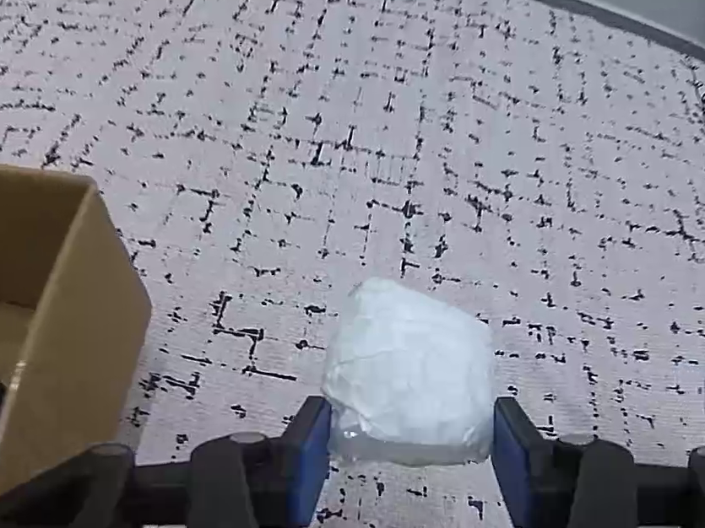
Left/right direction to push the cardboard box at pixel [24, 252] to the white crinkled soft packet at pixel [409, 374]: right.
The white crinkled soft packet at pixel [409, 374] is the target; the vertical direction the cardboard box at pixel [24, 252] needs to travel in the image is down.
Pushing the white crinkled soft packet at pixel [409, 374] to the cardboard box at pixel [24, 252] moves it, in depth from the camera, farther
